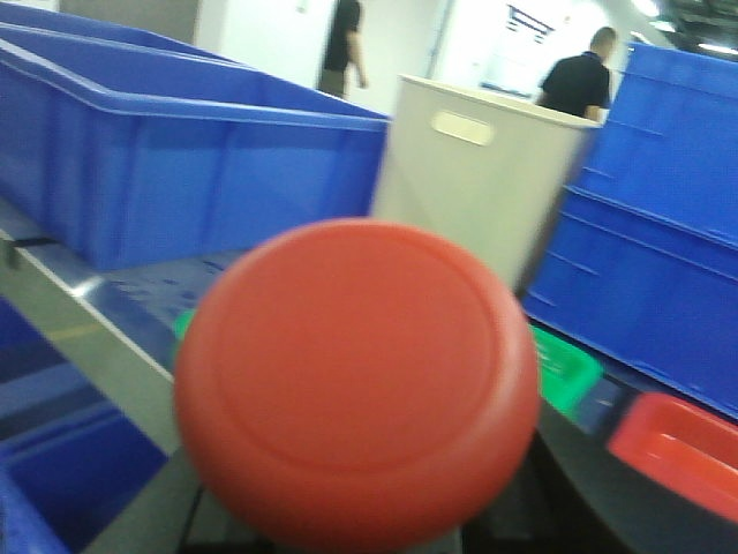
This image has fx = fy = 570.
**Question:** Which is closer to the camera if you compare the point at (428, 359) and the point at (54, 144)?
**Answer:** That would be the point at (428, 359).

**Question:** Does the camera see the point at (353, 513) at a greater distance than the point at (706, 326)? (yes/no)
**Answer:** no

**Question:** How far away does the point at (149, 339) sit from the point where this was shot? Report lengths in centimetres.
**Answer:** 42.3 centimeters from the camera.

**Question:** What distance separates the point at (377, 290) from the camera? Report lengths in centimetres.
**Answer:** I'd estimate 8.1 centimeters.

